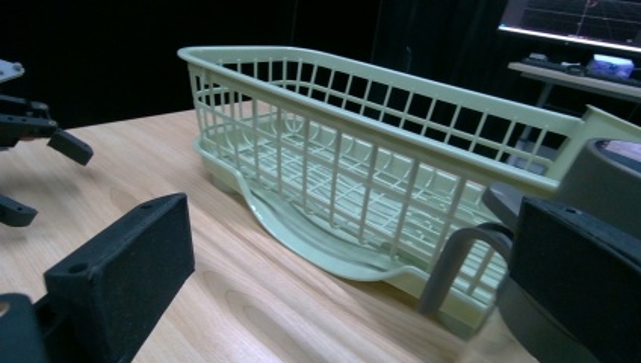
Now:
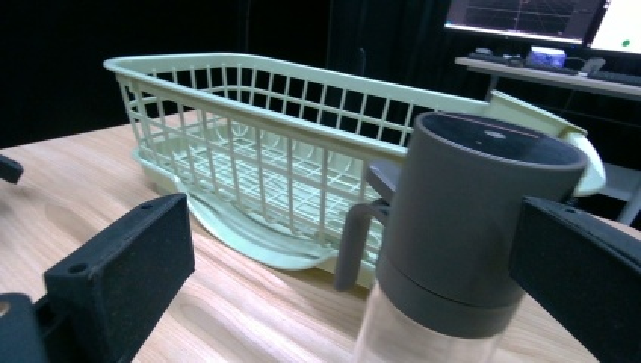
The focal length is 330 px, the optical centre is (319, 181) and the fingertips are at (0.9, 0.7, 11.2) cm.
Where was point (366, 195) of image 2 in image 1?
[456, 213]
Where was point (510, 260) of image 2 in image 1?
out of view
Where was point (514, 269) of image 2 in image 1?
out of view
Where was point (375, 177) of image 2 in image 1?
[498, 202]
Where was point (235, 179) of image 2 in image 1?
[295, 178]
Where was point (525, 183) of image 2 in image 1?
out of view
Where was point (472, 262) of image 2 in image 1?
out of view
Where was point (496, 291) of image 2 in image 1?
out of view
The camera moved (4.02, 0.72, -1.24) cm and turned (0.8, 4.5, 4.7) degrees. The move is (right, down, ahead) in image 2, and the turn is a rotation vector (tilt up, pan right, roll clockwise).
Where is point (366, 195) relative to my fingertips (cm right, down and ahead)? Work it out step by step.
Match in image 1: (456, 213)
Lens distortion: small
Corrected for the turn = (456, 213) rotated by (-0.8, -4.5, -4.7) degrees = (429, 207)
Disparity in x = 429 − 366 = 63 px
Pixels from centre = 429 − 319 = 110 px
Depth = (focal length × move right − pixels from centre × move ahead) / disparity = (330 × 4.02 − 110 × (-1.24)) / 63 = (1326.6 − (-136.4)) / 63 = 1463 / 63 = 23.2 cm
Right of the camera = (x − centre x) × depth / focal length = (366 − 319) × 23.2 / 330 = 3.3 cm
Down from the camera = (y − centre y) × depth / focal length = (195 − 181) × 23.2 / 330 = 1.0 cm
From the fingertips = (right, down, depth) − fingertips = (3.3, 1.0, 23.2) − (0.9, 0.7, 11.2) = (2.4, 0.3, 12.0) cm
If I closed now, would that point be between the fingertips? no
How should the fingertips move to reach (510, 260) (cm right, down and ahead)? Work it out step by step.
Match in image 1: out of view, so can't triangulate
Depth by eye ≈ 9.0 cm
Right of the camera = (x − centre x) × depth / focal length = (510 − 319) × 9.0 / 330 = 5.2 cm
Down from the camera = (y − centre y) × depth / focal length = (260 − 181) × 9.0 / 330 = 2.2 cm
From the fingertips = (right, down, depth) − fingertips = (5.2, 2.2, 9.0) − (0.9, 0.7, 11.2) = (4.3, 1.5, -2.2) cm
If I closed now, would that point be between the fingertips? maybe
